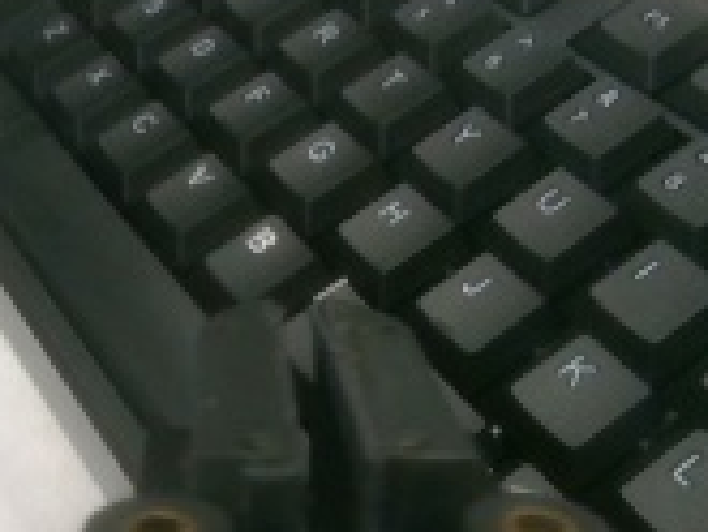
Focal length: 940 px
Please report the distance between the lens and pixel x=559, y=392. approximately 127 mm
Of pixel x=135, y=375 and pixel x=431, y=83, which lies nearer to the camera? pixel x=135, y=375
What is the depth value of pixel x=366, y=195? approximately 156 mm
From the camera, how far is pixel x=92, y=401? approximately 140 mm
